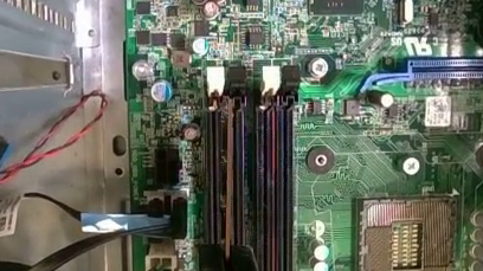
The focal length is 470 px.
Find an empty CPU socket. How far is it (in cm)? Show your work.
Location: (405, 242)
Edge pixels: (360, 244), (452, 244)
Size in pixels = 452 - 360 = 92 px
True size ~ 4.1 cm
Depth = focal length * true size / size in pixels = 470 * 4.1 / 92 = 20.9 cm
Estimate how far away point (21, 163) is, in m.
0.194
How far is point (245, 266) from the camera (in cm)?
14.0
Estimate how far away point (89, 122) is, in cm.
20.4
